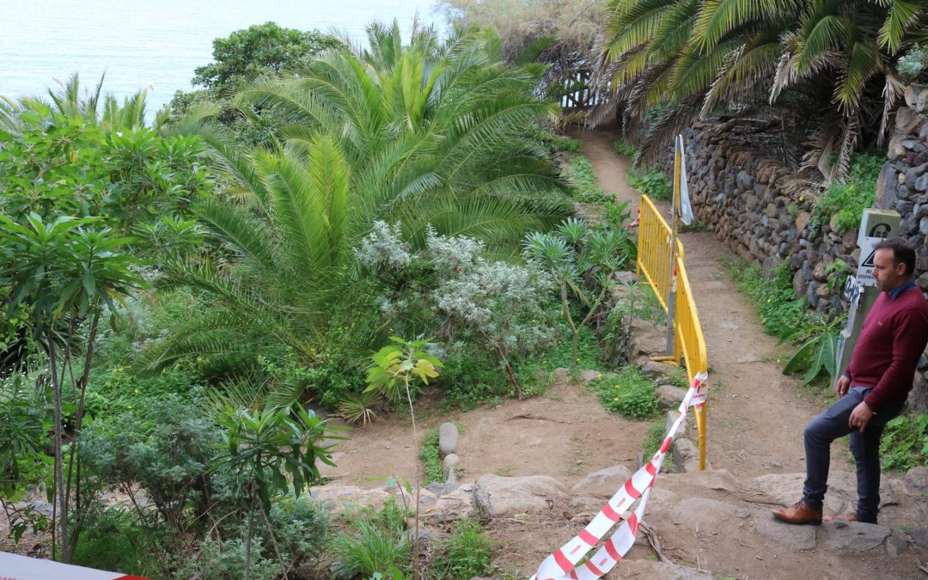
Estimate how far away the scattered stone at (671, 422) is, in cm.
689.8
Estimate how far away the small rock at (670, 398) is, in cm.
772.3
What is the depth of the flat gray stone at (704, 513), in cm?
480.9
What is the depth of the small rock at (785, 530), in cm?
457.8
